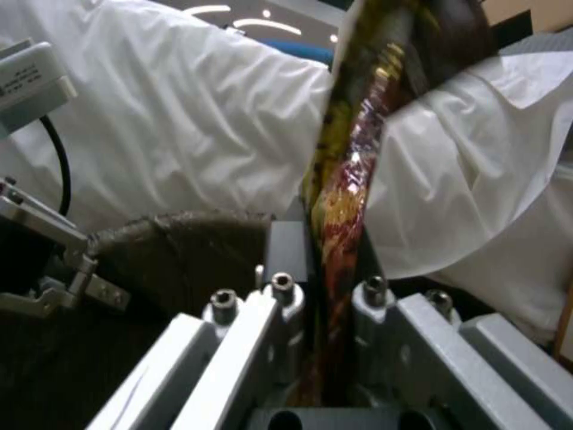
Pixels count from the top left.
> What's the camera's distance to the spot at pixel (552,270) (inches)? Digits only.
21.3
> what's the gap in depth from the spot at pixel (202,139) to the spot at pixel (554,336)
[inches] Digits only.
5.9
> How far is the spot at pixel (550,130) to the spot at pixel (552,270) (inches)? Digits only.
10.0
> How far is the spot at pixel (419,128) away from the spot at pixel (554,336) (inches)? Digits only.
17.6
> Depth reading at the spot at pixel (523,87) (inches)? Digits only.
16.4
> Along the viewing direction, how far away is the spot at pixel (185,71) (inches)? Digits only.
16.3
> How far is the spot at pixel (550,130) from me, looking through this camera (inches)? Digits only.
16.0
> What's the length of the vector from the spot at pixel (185,71) to the spot at pixel (202,139) (inches)? Digits only.
3.0
